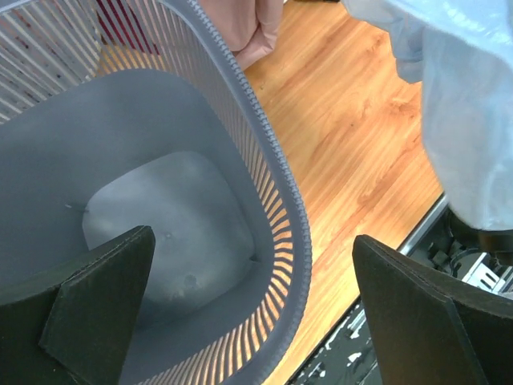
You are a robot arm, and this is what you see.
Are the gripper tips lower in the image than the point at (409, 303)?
no

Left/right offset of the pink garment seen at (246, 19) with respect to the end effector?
left 1.3cm

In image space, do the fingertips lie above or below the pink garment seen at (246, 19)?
below

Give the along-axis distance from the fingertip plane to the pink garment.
around 31.3cm

